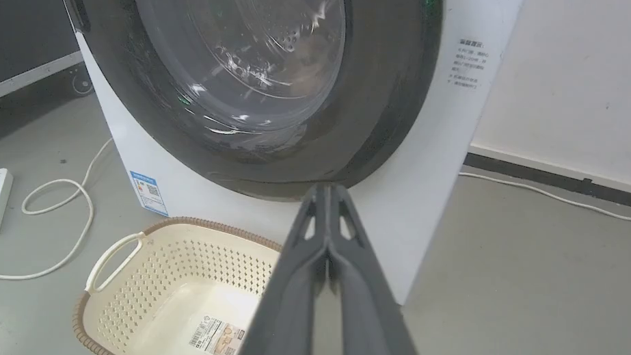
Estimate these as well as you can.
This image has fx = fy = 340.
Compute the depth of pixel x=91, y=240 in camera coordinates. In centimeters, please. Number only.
73.3
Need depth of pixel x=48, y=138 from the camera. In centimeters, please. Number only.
104.1
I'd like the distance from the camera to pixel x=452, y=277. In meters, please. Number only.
0.694
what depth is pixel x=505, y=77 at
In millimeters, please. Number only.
807
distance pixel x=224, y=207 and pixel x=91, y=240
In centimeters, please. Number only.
34.5
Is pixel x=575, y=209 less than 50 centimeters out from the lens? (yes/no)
No
